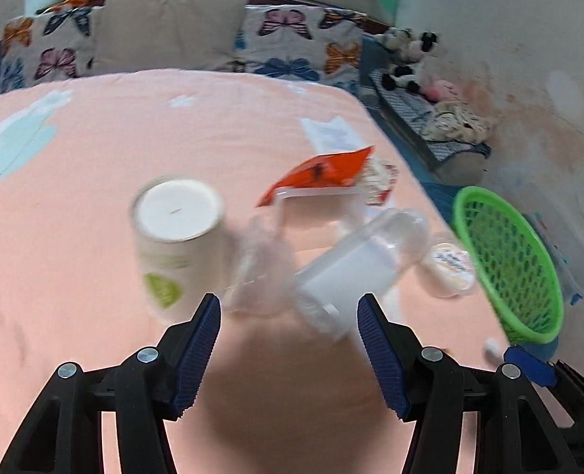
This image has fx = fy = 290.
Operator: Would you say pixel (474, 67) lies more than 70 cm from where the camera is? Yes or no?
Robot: Yes.
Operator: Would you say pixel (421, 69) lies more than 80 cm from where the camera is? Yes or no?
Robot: Yes.
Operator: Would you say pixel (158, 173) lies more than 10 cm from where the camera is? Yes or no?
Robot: Yes.
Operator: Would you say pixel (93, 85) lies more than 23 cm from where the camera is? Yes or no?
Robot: Yes.
